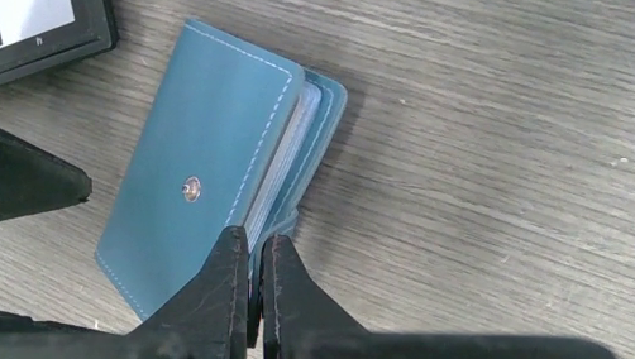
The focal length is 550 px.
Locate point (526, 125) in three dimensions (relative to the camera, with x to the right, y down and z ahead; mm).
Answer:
(71, -18, 193)

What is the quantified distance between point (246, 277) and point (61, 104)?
0.17 m

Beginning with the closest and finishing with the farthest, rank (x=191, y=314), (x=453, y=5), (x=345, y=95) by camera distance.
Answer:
(x=191, y=314), (x=345, y=95), (x=453, y=5)

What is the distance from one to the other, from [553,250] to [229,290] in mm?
136

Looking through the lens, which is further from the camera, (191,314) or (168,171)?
(168,171)

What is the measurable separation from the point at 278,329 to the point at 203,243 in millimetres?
102

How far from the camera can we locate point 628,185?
188 millimetres

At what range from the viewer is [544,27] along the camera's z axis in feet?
0.62

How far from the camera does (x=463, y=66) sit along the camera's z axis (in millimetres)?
196

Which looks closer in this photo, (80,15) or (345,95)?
(345,95)

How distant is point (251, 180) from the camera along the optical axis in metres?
0.17

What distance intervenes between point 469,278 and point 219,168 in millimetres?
97

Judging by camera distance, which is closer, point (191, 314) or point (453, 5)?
point (191, 314)

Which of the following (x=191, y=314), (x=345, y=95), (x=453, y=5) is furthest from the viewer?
(x=453, y=5)

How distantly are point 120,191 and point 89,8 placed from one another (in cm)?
7.2

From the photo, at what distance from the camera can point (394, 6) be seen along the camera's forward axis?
0.20 m

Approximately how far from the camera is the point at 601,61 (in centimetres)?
18.7

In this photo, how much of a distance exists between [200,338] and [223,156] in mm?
104

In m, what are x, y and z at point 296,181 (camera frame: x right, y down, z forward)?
(-0.007, 0.001, 0.176)

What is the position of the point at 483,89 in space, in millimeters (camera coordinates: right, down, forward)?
(57, -31, 195)

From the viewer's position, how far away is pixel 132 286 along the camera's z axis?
19.9 cm

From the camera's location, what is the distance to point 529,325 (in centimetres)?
19.7

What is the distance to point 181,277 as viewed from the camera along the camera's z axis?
0.18m
